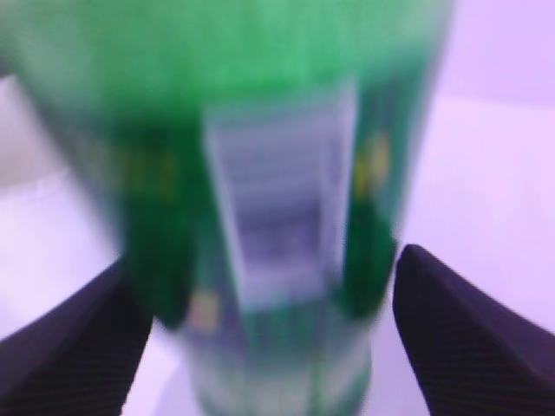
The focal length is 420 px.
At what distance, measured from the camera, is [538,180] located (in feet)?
0.81

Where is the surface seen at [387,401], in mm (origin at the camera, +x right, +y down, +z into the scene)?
(40, 78, 161)

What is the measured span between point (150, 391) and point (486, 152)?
0.23 meters

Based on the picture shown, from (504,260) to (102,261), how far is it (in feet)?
0.64

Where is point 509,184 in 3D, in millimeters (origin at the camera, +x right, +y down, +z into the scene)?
(132, -5, 246)

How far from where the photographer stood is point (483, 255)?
0.684 feet

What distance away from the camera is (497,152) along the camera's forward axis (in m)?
0.26

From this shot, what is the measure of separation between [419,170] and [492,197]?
0.04 meters

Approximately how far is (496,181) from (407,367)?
13.2 cm

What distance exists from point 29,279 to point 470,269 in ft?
0.69

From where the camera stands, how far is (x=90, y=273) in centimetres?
20.8

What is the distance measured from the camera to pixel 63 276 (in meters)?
0.21

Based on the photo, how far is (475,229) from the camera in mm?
221

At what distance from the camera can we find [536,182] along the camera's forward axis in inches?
9.66

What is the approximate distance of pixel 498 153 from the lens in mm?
262

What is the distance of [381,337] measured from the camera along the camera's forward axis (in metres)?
0.18

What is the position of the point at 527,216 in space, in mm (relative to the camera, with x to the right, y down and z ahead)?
(131, 13, 226)
